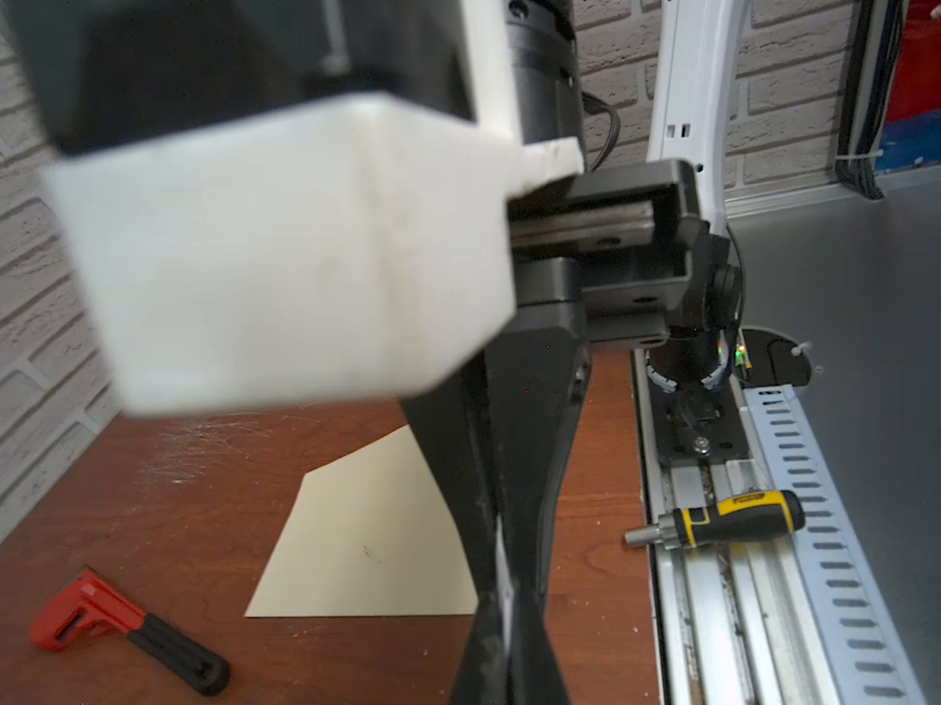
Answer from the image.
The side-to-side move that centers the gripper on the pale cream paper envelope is 12 cm to the left.
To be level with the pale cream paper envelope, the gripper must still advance 23 cm.
